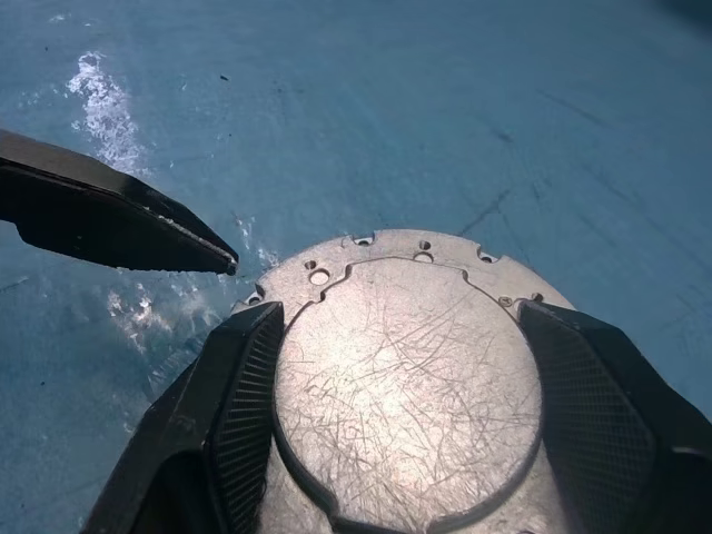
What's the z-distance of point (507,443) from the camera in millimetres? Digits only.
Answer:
84
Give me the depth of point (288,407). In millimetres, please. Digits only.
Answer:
89
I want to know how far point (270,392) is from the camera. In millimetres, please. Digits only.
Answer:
91
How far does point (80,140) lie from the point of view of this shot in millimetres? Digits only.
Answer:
186
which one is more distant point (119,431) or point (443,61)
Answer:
point (443,61)
